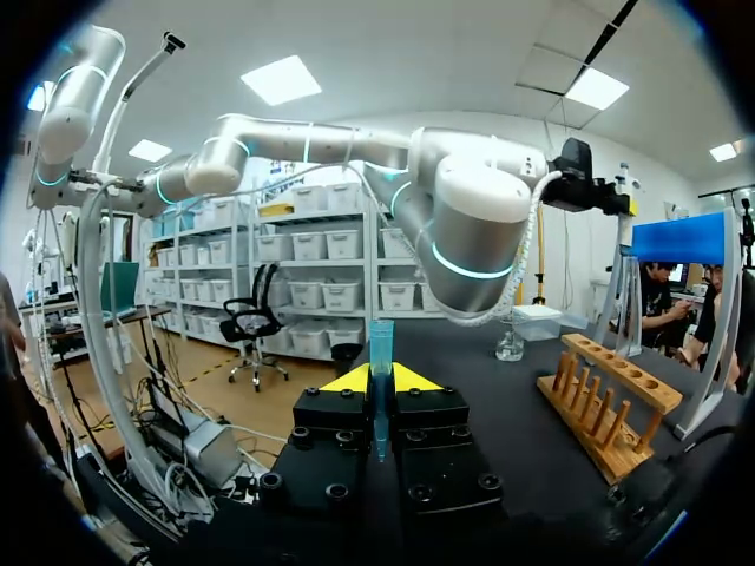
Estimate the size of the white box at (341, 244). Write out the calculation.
True size ≈ 29.0 cm
Edge pixels: (326, 245), (361, 243)
Size in pixels = √((361 − 326)² + (245 − 243)²) = 35 px
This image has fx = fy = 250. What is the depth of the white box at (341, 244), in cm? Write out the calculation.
Depth = focal length × true size / size in pixels = 250 × 29.0 / 35 = 207.1 cm
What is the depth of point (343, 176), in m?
2.481
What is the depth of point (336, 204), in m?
2.040
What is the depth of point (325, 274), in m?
2.365
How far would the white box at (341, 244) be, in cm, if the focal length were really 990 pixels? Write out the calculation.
Depth = focal length × true size / size in pixels = 990 × 29.0 / 35 = 820.3 cm
